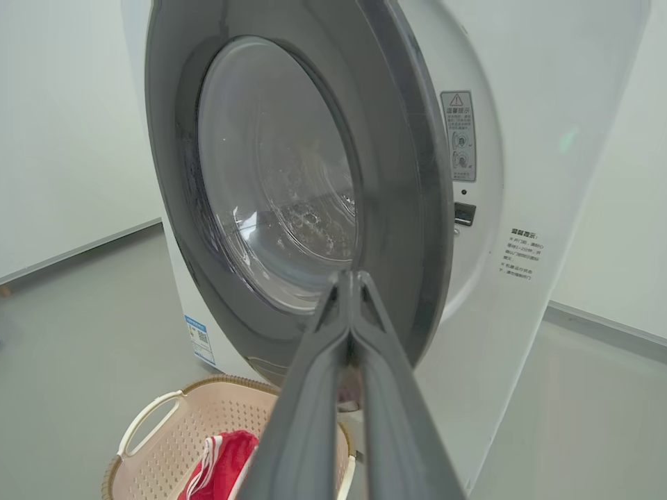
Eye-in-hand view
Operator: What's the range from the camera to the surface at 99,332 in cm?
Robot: 80.1 centimeters from the camera.
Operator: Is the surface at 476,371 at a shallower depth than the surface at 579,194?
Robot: No
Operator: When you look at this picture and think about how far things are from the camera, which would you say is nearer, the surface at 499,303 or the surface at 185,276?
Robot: Looks like the surface at 499,303.
